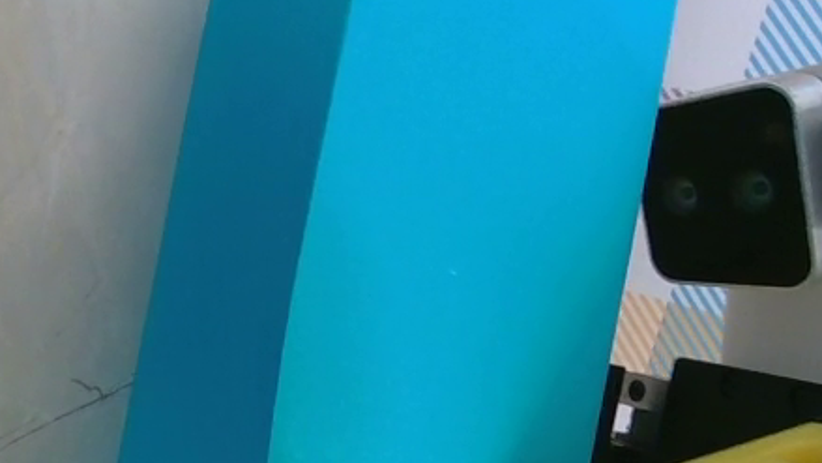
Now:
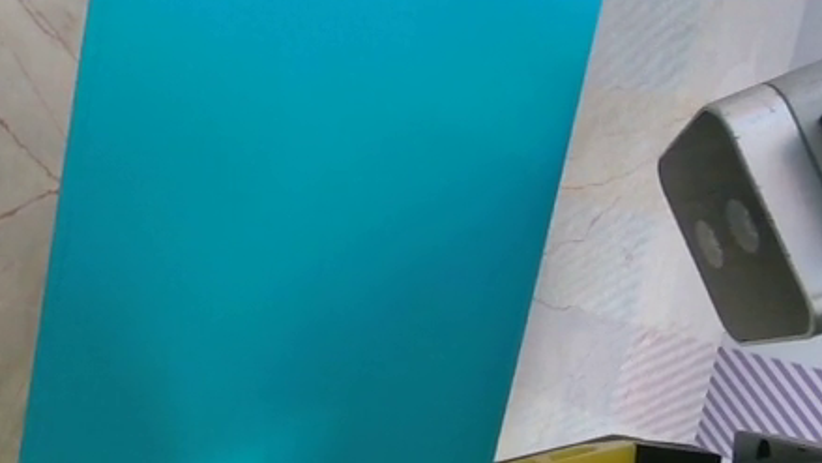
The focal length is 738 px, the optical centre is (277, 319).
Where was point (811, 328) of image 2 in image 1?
moved
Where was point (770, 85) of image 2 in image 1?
moved
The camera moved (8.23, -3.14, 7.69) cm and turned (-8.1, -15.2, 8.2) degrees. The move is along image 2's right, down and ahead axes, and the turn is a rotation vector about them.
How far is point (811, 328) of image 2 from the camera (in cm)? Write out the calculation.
Match in image 1: it moved, so can't triangulate
Estimated depth ≈ 11.5 cm
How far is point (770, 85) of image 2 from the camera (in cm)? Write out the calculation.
Match in image 1: it moved, so can't triangulate
Estimated depth ≈ 11.6 cm
